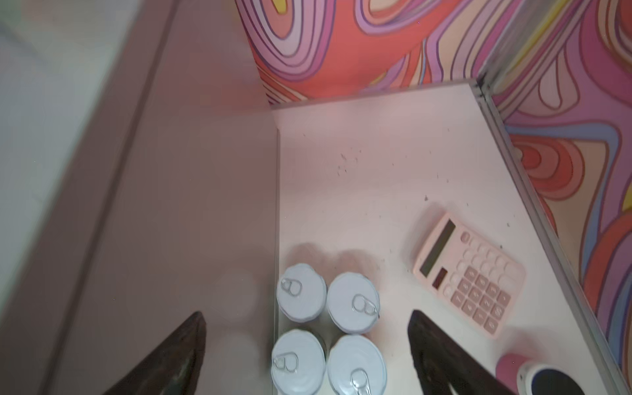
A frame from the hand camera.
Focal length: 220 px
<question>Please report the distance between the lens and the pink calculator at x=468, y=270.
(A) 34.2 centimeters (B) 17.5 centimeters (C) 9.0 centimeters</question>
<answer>A</answer>
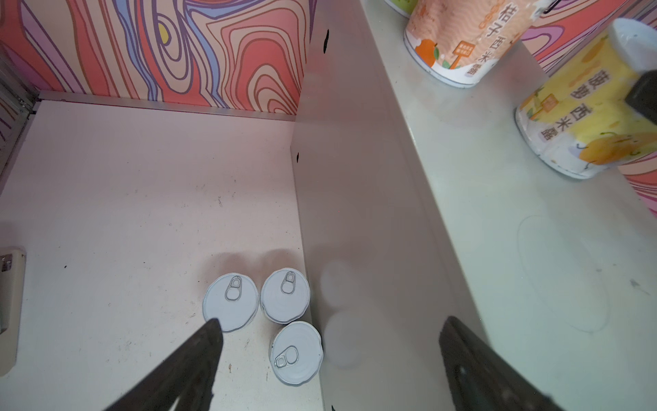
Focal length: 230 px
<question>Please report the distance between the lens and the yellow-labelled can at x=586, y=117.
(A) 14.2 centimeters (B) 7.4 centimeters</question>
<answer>A</answer>
